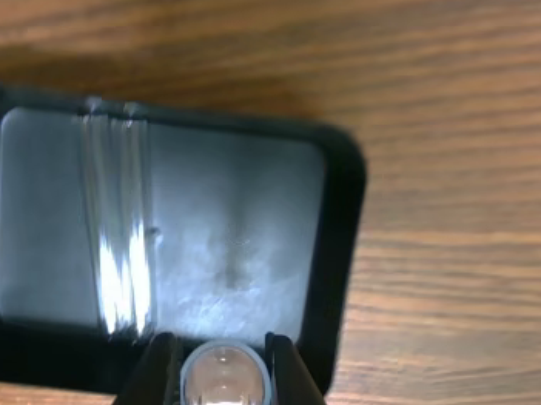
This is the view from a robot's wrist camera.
Please report the distance between the lens and pixel (79, 345). A rough figure will do. Approx. 25 centimetres
Check whether the distance from the camera to pixel (184, 108) exceeds 56 centimetres. No
I'm wondering how far pixel (114, 359) is from pixel (184, 108). A rough figure will do. Approx. 13 centimetres
Depth estimate for pixel (493, 54), please. A rough figure will do. Approx. 25 centimetres
What's the camera depth reading for pixel (307, 253)? A rough figure will do. Approx. 26 centimetres
need distance pixel (458, 176) to pixel (307, 253)
A rough figure will do. Approx. 8 centimetres
I'd like the distance from the camera to pixel (458, 176). A rough figure will do. Approx. 26 centimetres
